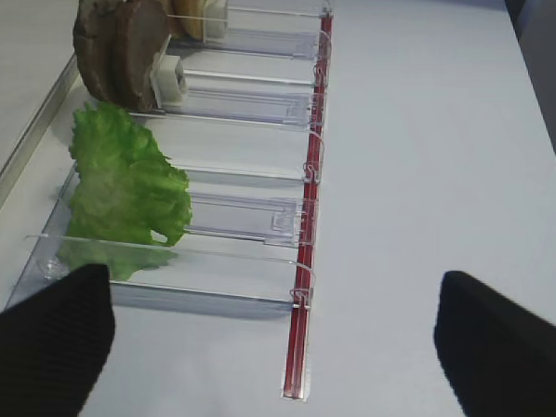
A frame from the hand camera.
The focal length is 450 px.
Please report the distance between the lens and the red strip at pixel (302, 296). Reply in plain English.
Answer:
The red strip at pixel (302, 296) has a depth from the camera of 305 millimeters.
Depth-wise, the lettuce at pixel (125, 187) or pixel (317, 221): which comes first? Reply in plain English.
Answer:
Looking at the lettuce at pixel (125, 187) and pixel (317, 221), what sits nearer the lens is the lettuce at pixel (125, 187).
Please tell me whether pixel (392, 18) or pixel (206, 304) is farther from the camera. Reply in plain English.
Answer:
In terms of distance to the camera, between pixel (392, 18) and pixel (206, 304) the larger belongs to pixel (392, 18).
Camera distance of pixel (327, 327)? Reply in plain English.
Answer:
The photo places pixel (327, 327) at a depth of 294 millimeters.
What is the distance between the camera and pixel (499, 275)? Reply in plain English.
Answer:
The camera's distance to pixel (499, 275) comes out to 317 millimeters.
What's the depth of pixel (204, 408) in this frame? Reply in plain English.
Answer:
Relative to the camera, pixel (204, 408) sits at a depth of 266 millimeters.
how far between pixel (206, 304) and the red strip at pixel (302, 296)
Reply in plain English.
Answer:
From pixel (206, 304) to the red strip at pixel (302, 296) it is 64 millimeters.
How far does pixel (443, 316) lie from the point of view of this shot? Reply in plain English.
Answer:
Pixel (443, 316) sits 118 millimeters from the camera.
